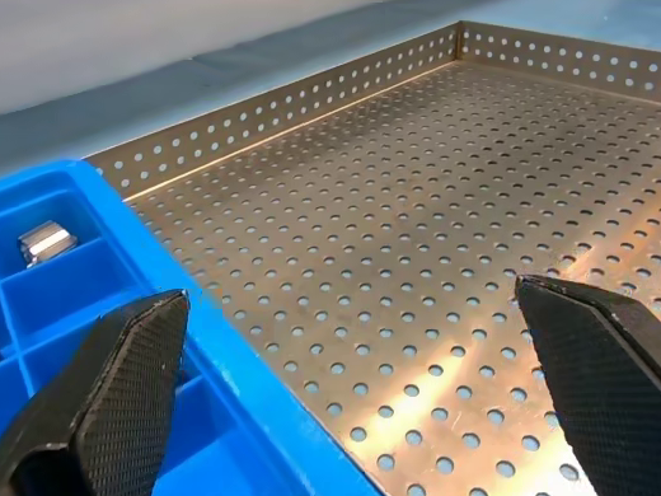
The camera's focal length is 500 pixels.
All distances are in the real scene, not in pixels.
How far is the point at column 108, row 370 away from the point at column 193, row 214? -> 27.8 cm.
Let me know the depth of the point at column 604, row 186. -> 32.7 cm.
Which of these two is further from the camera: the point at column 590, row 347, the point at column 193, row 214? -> The point at column 193, row 214.
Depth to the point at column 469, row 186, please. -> 33.8 cm.
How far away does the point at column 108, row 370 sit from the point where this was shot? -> 7.0 cm.
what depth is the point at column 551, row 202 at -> 31.8 cm.
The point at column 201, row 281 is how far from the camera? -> 27.9 cm.
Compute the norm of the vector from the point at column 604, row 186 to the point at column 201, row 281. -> 25.9 cm.
